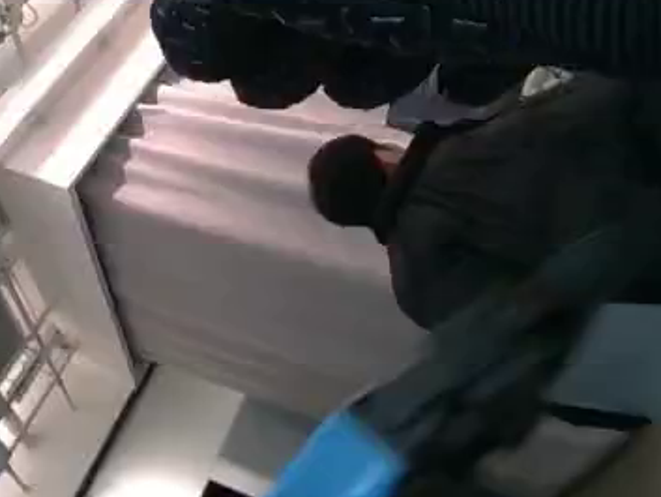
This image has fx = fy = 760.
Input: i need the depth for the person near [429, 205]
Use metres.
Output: 1.176 metres
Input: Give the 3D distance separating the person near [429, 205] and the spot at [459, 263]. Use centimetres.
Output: 10.7 centimetres
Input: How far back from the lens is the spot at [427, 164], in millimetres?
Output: 1226 millimetres
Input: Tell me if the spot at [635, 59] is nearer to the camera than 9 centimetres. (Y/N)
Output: Y
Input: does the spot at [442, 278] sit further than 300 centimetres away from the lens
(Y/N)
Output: N
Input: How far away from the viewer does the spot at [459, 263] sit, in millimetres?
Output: 1127 millimetres
